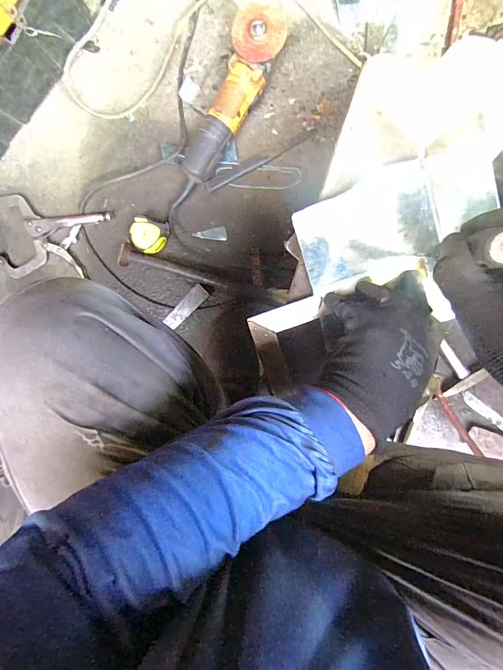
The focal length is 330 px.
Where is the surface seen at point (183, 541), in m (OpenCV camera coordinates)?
(-0.042, 0.128, 0.206)

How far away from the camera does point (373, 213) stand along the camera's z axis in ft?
1.23

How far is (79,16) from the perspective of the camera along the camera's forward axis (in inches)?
23.87

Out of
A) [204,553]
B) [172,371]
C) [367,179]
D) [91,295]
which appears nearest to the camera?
[204,553]

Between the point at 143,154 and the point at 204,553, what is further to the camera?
the point at 143,154

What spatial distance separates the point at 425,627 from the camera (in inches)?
12.22

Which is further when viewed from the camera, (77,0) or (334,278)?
(77,0)

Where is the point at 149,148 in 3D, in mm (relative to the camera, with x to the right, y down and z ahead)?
(-205, -373, 668)

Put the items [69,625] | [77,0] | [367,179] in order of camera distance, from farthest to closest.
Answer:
1. [77,0]
2. [367,179]
3. [69,625]

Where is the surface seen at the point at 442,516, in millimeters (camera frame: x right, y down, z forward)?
(196, 186, 341)

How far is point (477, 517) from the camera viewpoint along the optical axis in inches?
12.80

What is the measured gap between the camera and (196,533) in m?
0.21

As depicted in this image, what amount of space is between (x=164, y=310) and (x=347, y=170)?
1.510ft

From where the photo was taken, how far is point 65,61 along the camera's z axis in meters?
0.65

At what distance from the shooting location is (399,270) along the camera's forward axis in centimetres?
37.3

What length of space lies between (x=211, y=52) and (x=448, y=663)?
0.93 m

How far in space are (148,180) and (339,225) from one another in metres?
0.46

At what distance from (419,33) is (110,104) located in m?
0.59

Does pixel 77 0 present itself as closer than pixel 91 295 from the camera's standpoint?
No

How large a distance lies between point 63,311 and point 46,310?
0.01 meters

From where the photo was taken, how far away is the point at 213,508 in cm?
22.0

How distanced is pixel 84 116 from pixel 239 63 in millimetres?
327

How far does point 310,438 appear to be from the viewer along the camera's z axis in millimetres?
252
